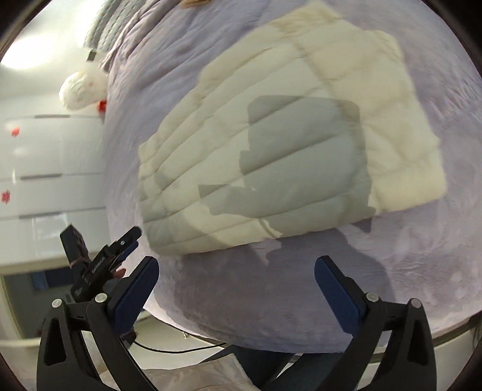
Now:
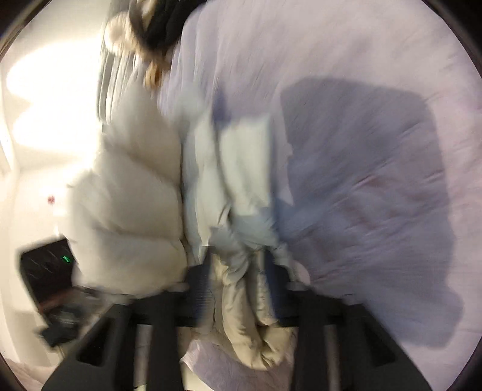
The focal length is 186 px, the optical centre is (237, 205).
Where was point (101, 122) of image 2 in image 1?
[90, 48]
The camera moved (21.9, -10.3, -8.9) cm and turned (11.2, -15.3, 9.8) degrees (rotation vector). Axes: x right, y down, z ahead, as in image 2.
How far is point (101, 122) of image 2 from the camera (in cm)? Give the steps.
In image 1: (90, 48)
Lens distortion: too large to triangulate
Depth: about 139.4 cm
